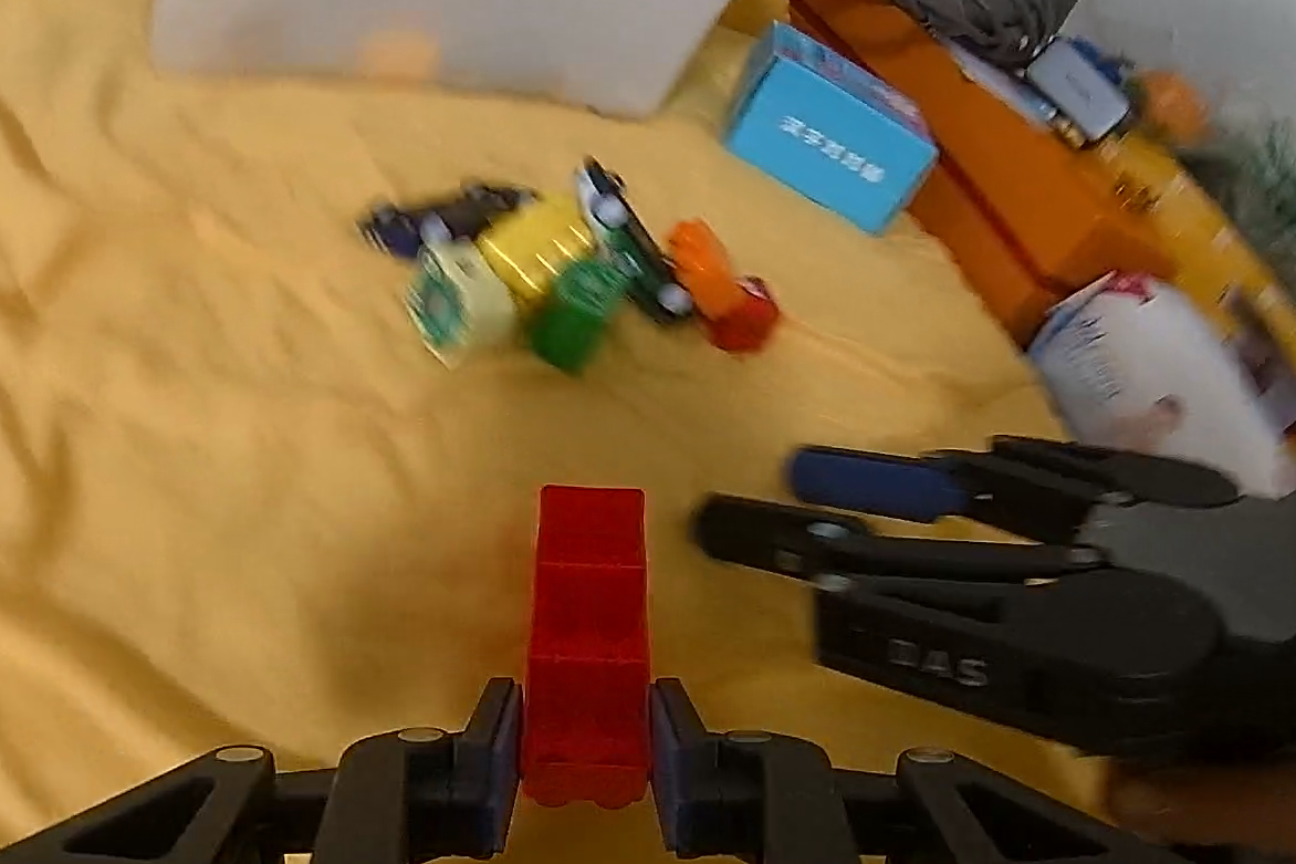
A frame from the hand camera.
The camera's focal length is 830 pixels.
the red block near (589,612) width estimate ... 2.1 cm
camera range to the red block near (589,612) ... 14.8 cm
